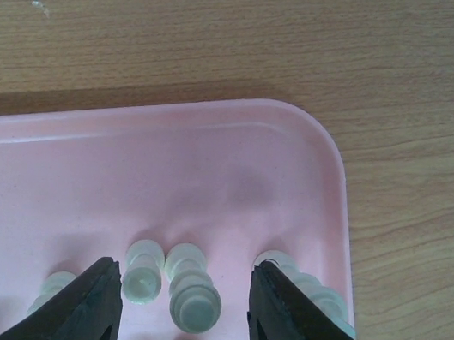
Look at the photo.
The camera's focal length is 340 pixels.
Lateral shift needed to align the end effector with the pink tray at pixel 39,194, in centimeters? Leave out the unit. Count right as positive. -6.2
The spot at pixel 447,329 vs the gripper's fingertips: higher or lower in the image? lower
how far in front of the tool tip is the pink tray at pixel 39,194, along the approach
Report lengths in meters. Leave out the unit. 0.046
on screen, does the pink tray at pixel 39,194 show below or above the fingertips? above
